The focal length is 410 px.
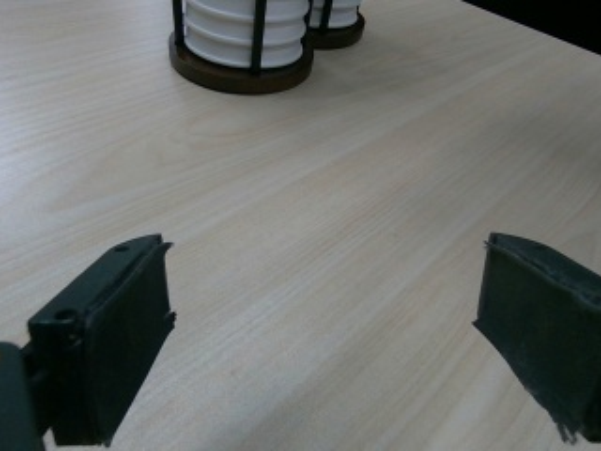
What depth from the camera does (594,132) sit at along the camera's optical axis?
31.2 centimetres

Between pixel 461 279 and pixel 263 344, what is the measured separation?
3.82 inches

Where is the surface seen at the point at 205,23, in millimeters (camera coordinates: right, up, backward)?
(-60, 128, -257)

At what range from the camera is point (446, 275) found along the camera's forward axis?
7.45 inches

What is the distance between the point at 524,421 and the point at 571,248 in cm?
10.9

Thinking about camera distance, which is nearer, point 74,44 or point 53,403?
point 53,403

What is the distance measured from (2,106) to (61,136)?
0.047 m

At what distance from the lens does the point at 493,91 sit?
33.7cm

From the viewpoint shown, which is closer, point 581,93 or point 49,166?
point 49,166

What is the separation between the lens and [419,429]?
0.138m

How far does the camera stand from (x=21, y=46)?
281mm

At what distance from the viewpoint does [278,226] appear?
7.67 inches

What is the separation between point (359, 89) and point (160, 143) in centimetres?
15.5

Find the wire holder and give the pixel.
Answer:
(241, 74)

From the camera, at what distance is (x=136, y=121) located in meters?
0.237

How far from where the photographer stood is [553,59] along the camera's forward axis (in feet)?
1.340

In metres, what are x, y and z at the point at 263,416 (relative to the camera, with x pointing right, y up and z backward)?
(-0.012, -0.063, -0.134)

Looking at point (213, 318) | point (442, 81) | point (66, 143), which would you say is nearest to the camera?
point (213, 318)
